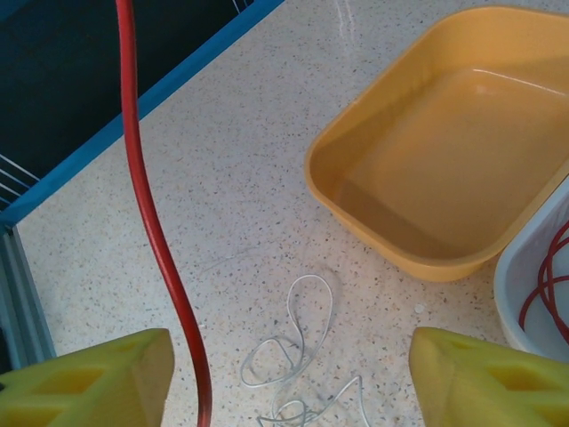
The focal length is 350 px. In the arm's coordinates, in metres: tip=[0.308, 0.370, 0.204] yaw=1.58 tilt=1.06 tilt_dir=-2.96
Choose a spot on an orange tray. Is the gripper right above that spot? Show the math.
Orange tray: pixel (441, 160)
Going straight down, the gripper lands at: (369, 405)
Error right in the image ≈ 0.092 m
Error up in the image ≈ 0.195 m
Image right, in the arm's axes = (cos(yaw), sin(yaw)) = (cos(1.58), sin(1.58)) = (-0.009, 1.000)
Image up, in the arm's axes = (-sin(yaw), cos(yaw)) = (-1.000, -0.009)
Move = error right × image right + error up × image up = 0.092 × (-0.009, 1.000) + 0.195 × (-1.000, -0.009) = (-0.196, 0.090) m
Goal = tip + move = (0.308, 0.370) + (-0.196, 0.090) = (0.112, 0.460) m
Length of the move = √((-0.196)² + 0.090²) = 0.216 m
Lined up (within 0.02 m)? 0.216 ≥ 0.02, so no
